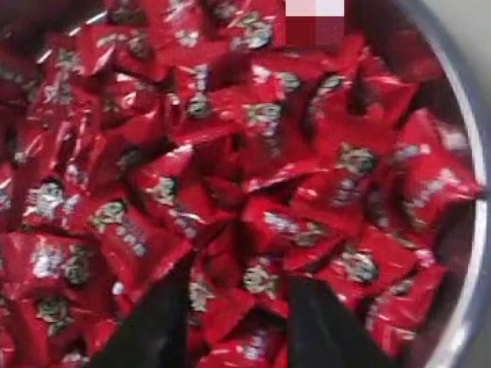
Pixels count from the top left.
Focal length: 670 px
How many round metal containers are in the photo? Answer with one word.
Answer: One
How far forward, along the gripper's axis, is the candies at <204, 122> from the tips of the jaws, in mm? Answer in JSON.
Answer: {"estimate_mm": 155}
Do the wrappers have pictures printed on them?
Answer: Yes, small printed pictures.
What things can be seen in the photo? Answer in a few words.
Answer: Red wrapped candies, a metal bowl, dark gripper fingers
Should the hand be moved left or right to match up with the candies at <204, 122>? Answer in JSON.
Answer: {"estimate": "left"}
